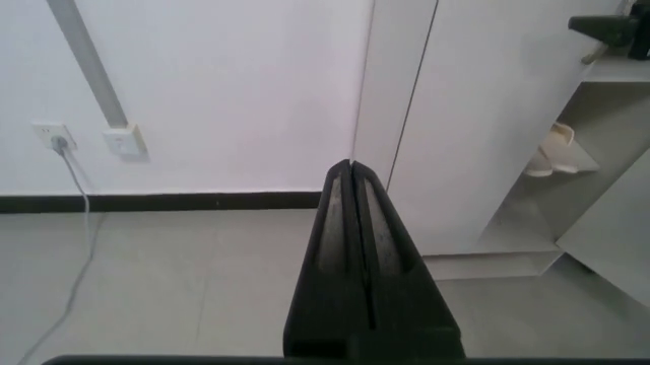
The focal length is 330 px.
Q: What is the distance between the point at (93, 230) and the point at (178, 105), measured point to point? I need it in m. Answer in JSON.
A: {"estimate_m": 0.385}
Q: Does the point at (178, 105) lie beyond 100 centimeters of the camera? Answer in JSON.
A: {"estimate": false}
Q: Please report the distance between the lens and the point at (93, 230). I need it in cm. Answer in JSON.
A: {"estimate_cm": 76.1}
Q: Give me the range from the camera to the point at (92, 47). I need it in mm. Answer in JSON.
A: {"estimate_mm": 539}
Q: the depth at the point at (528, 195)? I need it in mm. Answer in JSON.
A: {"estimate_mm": 746}
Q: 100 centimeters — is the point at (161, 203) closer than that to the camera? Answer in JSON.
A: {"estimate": true}
